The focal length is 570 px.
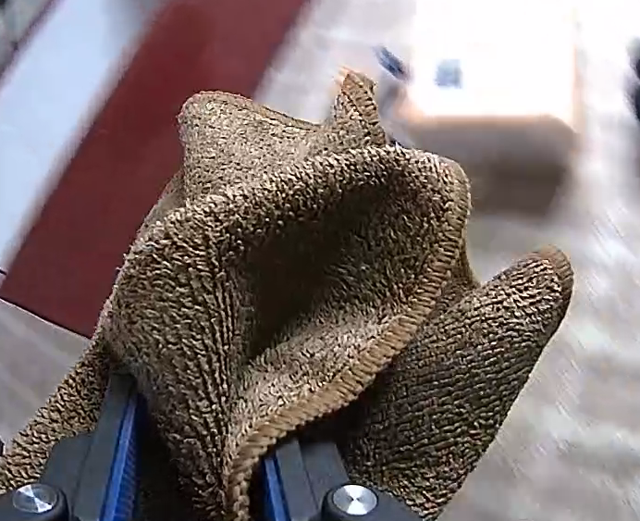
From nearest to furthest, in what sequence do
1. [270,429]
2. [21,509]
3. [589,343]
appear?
[21,509] < [270,429] < [589,343]

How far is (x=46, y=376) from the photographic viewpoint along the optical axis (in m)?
0.37

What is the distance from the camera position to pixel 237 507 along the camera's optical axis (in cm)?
8.7

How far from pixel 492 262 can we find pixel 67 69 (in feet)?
1.24

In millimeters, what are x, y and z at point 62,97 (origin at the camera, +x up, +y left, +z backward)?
(141, 216, -439)

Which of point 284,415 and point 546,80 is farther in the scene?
point 546,80

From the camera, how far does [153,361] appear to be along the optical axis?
95mm

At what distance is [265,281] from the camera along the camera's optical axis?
0.341ft

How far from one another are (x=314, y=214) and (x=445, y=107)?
178mm

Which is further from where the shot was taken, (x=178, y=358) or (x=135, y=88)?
(x=135, y=88)

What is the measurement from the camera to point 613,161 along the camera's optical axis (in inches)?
10.13

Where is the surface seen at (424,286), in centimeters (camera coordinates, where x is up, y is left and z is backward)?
(-0.5, -2.1, -11.1)

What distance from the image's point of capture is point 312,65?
375mm

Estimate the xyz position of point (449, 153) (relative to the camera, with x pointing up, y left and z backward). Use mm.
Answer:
(52, -66, -280)

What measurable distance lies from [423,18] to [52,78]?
0.32 metres

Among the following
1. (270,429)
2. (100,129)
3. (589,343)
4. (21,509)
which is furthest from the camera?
(100,129)

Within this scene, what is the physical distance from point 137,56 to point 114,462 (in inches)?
10.43

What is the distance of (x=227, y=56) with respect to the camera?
13.70 inches

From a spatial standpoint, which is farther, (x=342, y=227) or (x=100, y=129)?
(x=100, y=129)

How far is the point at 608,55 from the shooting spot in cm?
27.9

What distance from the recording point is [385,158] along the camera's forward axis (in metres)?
0.11

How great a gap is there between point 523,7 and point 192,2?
0.19m

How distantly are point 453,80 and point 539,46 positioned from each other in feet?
0.15
